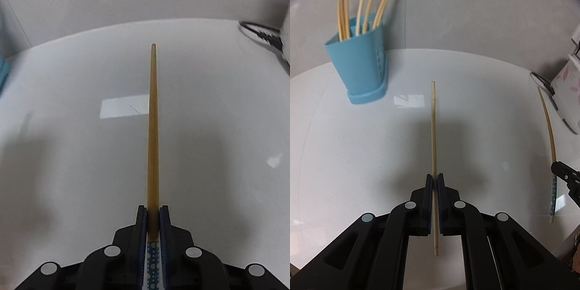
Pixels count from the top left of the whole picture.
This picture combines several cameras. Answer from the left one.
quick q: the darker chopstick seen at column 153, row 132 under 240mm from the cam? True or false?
true

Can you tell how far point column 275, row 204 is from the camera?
166mm

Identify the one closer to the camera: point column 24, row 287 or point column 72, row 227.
point column 24, row 287

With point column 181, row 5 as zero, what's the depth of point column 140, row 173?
-108mm

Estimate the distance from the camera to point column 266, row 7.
280mm

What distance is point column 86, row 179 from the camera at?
202mm

